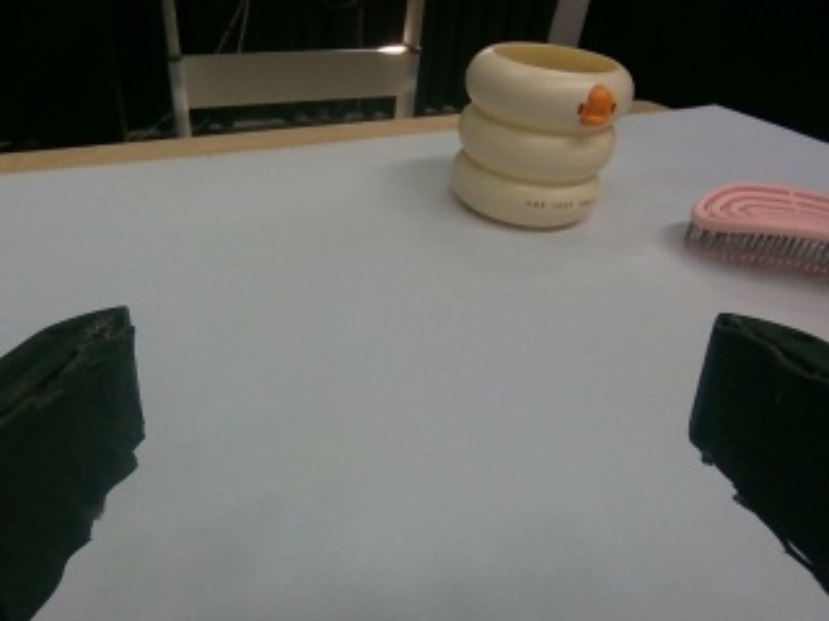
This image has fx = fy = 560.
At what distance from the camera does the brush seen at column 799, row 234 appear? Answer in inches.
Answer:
Approximately 13.3in.
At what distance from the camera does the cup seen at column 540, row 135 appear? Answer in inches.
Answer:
Approximately 13.3in.
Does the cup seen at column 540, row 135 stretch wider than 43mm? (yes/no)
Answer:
Yes.
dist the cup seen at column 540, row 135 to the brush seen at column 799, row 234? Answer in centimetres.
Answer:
Approximately 16.9cm.
